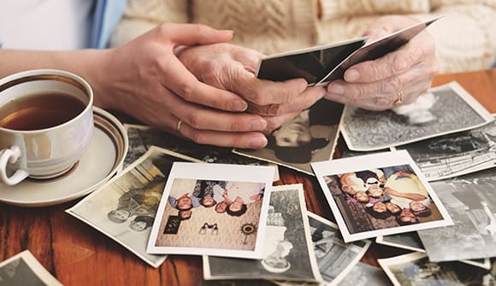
| bigger in real life the photo of group of people at (380, 195) or the scattered photograph at (182, 148) | scattered photograph |
| straight-line distance the photo of group of people at (380, 195) to the scattered photograph at (182, 148) (cm) | 17.1 |
